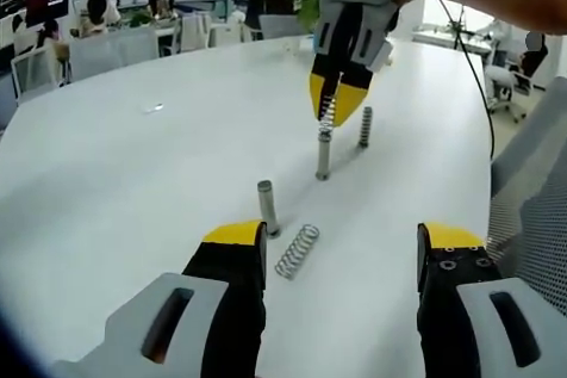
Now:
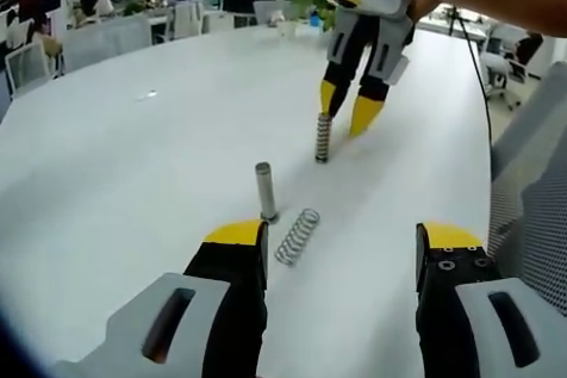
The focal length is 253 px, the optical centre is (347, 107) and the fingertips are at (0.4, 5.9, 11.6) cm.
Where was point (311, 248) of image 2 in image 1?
[311, 263]
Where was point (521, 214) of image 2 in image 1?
[519, 229]
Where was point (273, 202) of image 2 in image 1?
[274, 217]
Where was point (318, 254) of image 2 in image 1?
[318, 268]
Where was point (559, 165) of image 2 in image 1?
[558, 178]
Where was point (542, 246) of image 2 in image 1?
[541, 258]
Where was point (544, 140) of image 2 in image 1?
[546, 152]
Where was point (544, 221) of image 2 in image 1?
[544, 233]
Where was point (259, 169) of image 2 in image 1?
[260, 187]
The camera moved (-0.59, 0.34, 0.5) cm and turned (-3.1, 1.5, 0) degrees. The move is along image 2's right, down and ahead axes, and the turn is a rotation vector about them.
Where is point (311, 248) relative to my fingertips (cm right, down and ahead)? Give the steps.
Same point in image 1: (311, 263)
Lens distortion: too large to triangulate
Estimated depth ≈ 17.2 cm
Right of the camera ≈ -2.8 cm
Down from the camera ≈ 10.9 cm
From the fingertips = (right, down, depth) − fingertips = (-2.8, 10.9, 17.2) − (0.4, 5.9, 11.6) = (-3.2, 5.0, 5.6) cm
Between the fingers? no
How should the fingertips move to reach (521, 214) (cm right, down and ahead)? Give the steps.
Same point in image 1: (519, 229)
Lens distortion: too large to triangulate
Estimated depth ≈ 19.9 cm
Right of the camera ≈ 18.0 cm
Down from the camera ≈ 11.0 cm
From the fingertips = (right, down, depth) − fingertips = (18.0, 11.0, 19.9) − (0.4, 5.9, 11.6) = (17.6, 5.1, 8.3) cm
Between the fingers? no
